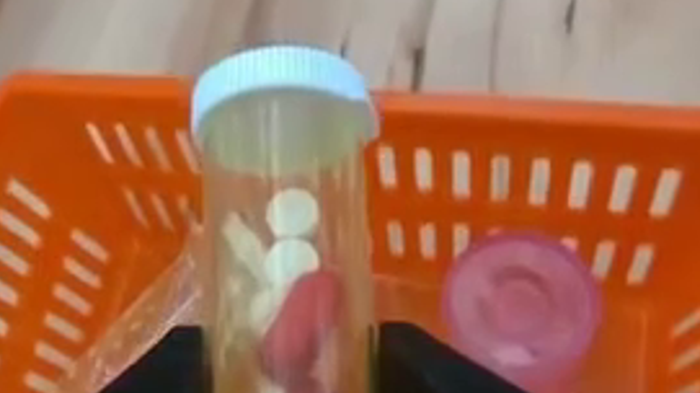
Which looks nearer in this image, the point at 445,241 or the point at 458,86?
the point at 445,241

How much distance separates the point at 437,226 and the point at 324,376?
84 mm

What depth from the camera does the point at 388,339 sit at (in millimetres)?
102

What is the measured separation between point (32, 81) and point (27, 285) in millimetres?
45

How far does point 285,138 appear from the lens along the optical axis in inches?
4.05

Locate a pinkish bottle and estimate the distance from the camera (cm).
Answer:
(525, 298), 12.6 cm

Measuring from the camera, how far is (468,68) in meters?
0.220

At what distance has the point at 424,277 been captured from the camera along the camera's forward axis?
0.188 m

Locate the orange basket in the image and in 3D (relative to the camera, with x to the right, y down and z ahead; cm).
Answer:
(685, 156), at (5.3, -0.6, 14.4)

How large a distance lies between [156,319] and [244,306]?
0.095 metres

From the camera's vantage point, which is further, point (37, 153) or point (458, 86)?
point (458, 86)

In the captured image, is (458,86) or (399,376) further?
(458,86)

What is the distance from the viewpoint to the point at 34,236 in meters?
0.182

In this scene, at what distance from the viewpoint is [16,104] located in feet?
0.544

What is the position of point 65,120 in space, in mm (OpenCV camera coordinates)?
(-60, -16, 170)

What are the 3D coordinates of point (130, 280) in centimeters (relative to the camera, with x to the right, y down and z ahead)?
(-5.4, 2.1, 20.0)

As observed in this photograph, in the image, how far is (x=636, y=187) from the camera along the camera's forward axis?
0.153m

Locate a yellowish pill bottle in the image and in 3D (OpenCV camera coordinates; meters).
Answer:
[288, 262], at (-0.008, 0.008, 0.098)

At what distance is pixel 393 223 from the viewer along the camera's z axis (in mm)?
178

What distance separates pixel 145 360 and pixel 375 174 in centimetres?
8.3
